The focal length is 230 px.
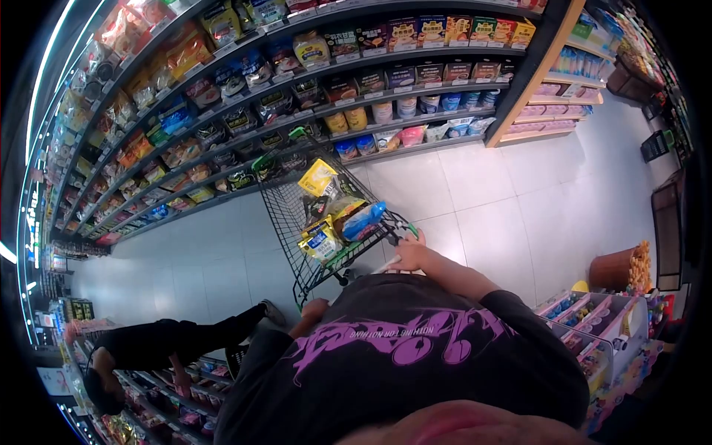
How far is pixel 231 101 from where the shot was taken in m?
0.904

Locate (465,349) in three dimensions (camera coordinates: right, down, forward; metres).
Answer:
(0.142, 0.172, 0.217)

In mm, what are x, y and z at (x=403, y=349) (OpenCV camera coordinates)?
(69, 179, 249)

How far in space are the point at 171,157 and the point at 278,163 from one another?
0.858 m

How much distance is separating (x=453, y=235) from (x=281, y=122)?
1.422m

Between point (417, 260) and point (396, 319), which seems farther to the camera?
point (417, 260)

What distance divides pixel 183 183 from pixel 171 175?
23.0 centimetres

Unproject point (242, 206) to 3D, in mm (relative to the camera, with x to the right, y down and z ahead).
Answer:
(-945, -30, 1864)

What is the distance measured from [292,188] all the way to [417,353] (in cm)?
130.5

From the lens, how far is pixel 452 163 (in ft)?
5.530

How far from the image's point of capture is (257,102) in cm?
105.7

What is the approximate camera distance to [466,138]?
1617 millimetres

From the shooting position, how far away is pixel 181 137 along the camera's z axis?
110.8 centimetres

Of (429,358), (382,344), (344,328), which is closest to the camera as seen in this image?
(429,358)

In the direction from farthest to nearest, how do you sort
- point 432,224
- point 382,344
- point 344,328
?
point 432,224
point 344,328
point 382,344

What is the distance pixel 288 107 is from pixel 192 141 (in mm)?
681

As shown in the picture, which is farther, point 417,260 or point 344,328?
point 417,260

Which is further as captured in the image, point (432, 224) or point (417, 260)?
point (432, 224)

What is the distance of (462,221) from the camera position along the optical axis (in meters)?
1.601

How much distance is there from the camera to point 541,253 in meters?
1.359

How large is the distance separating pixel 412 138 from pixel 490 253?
1080 millimetres

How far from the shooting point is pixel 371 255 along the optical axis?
1.679m

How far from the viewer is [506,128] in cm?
135.2
